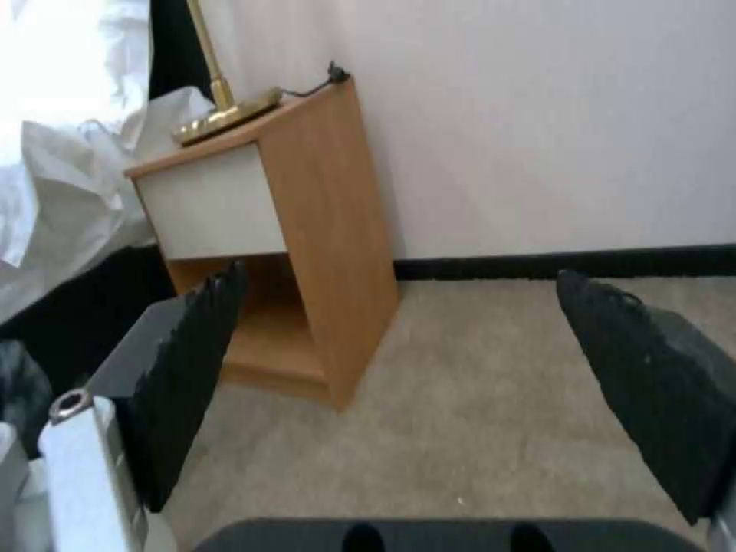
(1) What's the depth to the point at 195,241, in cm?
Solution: 76.4 cm
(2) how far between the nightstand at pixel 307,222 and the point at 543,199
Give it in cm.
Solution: 50.4 cm
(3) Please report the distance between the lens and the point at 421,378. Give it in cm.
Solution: 75.6 cm
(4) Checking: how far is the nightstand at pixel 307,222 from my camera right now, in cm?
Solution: 67.8 cm
